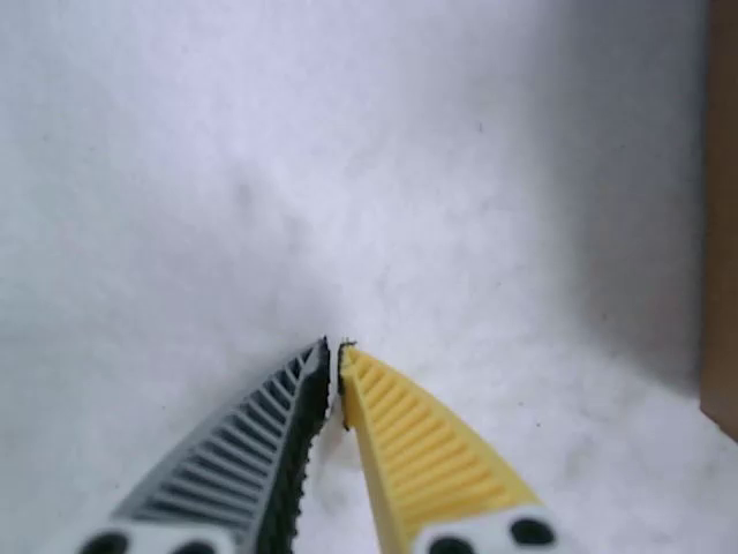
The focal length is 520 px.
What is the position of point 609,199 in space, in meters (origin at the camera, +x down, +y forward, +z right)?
(-0.019, 0.128, 0.058)

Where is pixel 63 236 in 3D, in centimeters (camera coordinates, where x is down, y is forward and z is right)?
(-1.1, 13.9, -8.1)

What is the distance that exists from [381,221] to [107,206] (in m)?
0.07

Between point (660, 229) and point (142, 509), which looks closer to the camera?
point (142, 509)

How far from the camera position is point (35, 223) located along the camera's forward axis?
5.45 inches

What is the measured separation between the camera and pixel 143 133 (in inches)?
5.25

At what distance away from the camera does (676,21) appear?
121 mm

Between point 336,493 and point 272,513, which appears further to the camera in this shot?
point 336,493

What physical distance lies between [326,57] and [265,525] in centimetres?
10.4

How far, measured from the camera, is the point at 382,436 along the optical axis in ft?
0.33

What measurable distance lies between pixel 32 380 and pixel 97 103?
7.7 cm

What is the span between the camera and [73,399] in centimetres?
14.5

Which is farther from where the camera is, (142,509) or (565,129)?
(565,129)

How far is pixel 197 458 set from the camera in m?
0.09

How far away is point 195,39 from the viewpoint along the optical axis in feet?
0.42

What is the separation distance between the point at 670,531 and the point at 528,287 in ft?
0.25

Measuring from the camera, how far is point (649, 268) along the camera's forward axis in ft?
0.42

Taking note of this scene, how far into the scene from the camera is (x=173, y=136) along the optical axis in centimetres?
13.3

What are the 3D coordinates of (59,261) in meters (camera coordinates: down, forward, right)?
(-0.005, 0.140, -0.083)

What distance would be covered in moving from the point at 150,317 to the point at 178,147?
4.6 centimetres

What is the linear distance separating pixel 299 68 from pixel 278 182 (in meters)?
0.03
